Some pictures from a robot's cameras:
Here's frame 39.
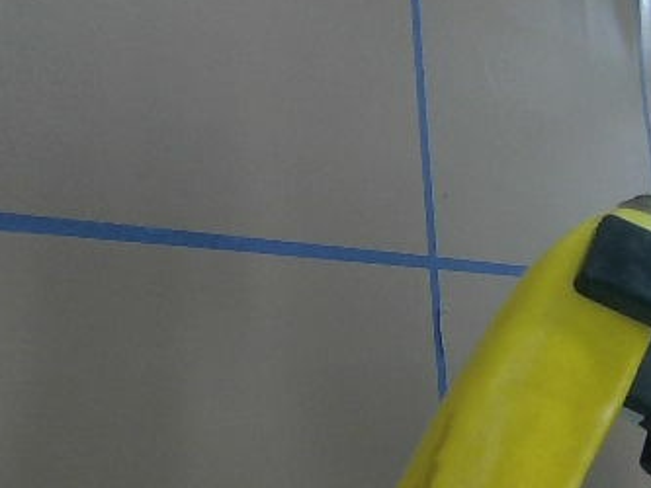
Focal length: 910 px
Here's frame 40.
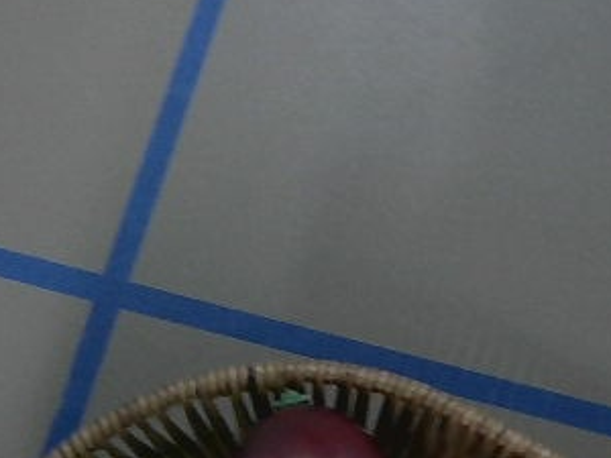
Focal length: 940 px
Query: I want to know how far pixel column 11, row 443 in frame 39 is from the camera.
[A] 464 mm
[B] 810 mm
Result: A
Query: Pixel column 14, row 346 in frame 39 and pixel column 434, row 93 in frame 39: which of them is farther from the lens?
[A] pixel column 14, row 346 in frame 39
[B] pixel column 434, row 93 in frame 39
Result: B
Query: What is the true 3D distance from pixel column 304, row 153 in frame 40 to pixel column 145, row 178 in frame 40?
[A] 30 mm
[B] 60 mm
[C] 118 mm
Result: B
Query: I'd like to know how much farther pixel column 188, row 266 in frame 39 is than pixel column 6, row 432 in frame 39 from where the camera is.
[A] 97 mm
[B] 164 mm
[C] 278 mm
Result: A
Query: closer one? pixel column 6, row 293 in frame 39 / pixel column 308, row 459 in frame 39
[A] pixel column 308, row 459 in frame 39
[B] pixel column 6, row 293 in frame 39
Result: B
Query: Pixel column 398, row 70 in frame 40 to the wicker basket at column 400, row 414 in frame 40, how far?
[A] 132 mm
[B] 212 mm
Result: A
